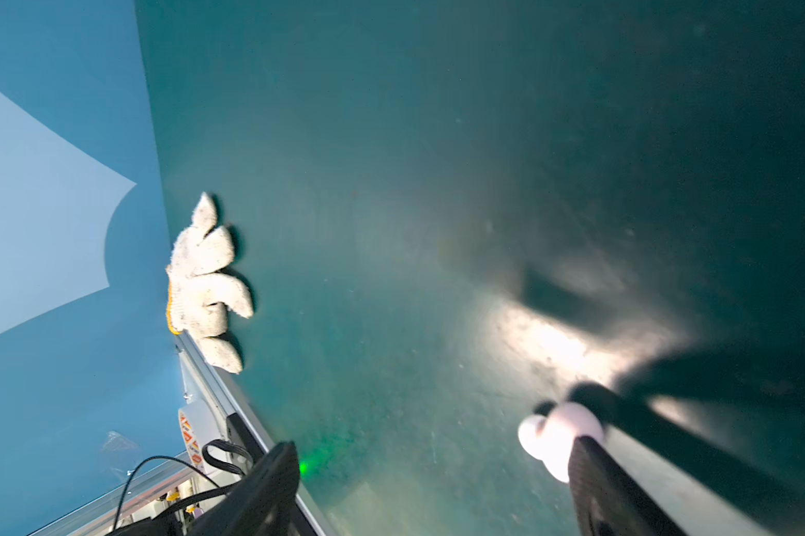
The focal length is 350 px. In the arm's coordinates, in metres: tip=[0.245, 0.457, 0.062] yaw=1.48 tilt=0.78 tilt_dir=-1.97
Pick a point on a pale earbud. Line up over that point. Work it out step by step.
Pale earbud: at (555, 438)
Going straight down, the gripper lands at: (505, 381)
Gap right in the picture ≈ 0.023 m
Gap up in the picture ≈ -0.003 m
Picture right, in the arm's axes = (cos(yaw), sin(yaw)) = (cos(1.48), sin(1.48)) = (0.091, 0.996)
Picture up, in the arm's axes = (-sin(yaw), cos(yaw)) = (-0.996, 0.091)
Move = gap right × picture right + gap up × picture up = 0.023 × (0.091, 0.996) + (-0.003) × (-0.996, 0.091) = (0.005, 0.023) m
New position = tip + move = (0.245, 0.457) + (0.005, 0.023) = (0.250, 0.480) m
Distance to move = √(0.005² + 0.023²) = 0.024 m
Lined up before moving (within 0.02 m)? 0.024 ≥ 0.02, so no
